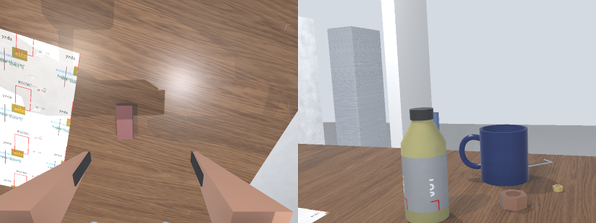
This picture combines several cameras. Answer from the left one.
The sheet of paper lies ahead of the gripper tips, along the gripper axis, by 110 mm.
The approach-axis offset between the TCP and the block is 98 mm.
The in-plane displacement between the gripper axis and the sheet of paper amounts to 184 mm left and 21 mm up.
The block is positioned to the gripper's left.
